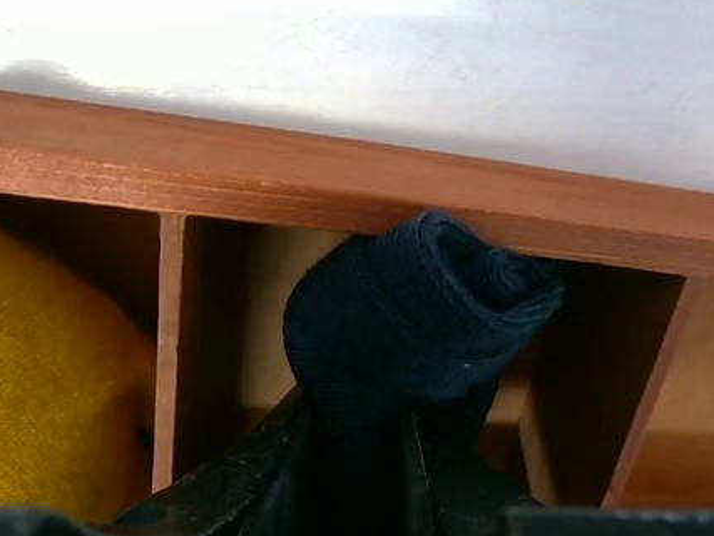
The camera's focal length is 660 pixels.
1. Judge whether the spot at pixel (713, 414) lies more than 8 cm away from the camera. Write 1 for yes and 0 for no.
1
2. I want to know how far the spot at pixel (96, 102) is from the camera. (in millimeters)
135 mm
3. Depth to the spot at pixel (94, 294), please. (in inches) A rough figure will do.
5 in
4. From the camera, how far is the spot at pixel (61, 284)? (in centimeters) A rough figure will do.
11 cm
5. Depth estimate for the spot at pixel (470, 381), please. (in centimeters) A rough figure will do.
12 cm
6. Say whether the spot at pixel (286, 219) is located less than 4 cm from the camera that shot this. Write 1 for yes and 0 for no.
0
